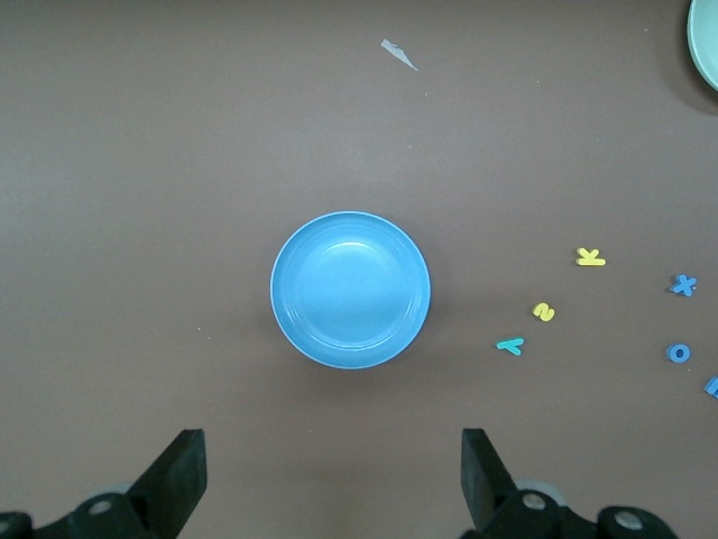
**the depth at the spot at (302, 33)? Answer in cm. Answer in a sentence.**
The spot at (302, 33) is at a depth of 52.5 cm.

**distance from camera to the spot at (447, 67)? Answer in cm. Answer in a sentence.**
From the lens, the spot at (447, 67) is about 52.6 cm away.

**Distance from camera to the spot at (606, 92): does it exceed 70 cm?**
no

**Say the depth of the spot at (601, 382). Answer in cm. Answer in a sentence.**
The distance between the lens and the spot at (601, 382) is 57.0 cm.

